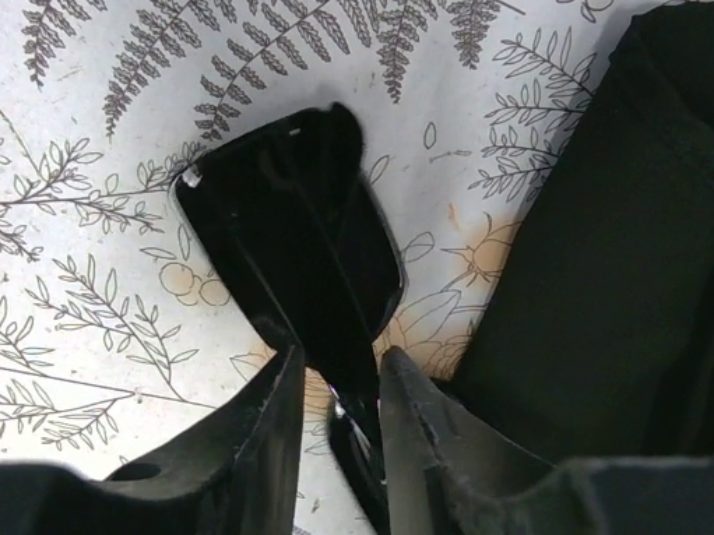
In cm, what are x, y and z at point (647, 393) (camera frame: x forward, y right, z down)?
(17.8, 8.5, 3.7)

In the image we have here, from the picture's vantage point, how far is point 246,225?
0.15 metres

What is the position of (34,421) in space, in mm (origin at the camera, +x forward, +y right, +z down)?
(171, -93, 45)

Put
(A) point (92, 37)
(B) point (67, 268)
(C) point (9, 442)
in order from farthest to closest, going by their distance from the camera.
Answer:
(C) point (9, 442) > (B) point (67, 268) > (A) point (92, 37)

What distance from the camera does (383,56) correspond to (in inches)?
5.50

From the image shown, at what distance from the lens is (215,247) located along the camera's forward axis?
0.496 feet

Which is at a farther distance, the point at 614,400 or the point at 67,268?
the point at 614,400

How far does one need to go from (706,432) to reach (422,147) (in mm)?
111

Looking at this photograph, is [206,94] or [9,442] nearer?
[206,94]

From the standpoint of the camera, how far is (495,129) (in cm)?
15.0

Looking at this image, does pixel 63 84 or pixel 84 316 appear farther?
pixel 84 316

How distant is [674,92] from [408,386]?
0.303 feet

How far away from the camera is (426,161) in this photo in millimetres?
152

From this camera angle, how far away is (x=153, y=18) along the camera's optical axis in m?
0.13

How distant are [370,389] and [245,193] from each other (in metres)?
0.06

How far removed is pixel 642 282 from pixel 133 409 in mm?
147

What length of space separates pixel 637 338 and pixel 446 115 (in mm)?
84

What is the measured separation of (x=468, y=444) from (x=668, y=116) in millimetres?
101

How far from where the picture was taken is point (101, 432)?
0.575 feet

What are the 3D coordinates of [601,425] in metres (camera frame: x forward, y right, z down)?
(0.182, 0.073, 0.048)

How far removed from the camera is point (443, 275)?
166 mm

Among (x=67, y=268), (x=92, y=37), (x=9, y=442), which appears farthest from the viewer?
(x=9, y=442)

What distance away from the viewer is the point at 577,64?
146 mm
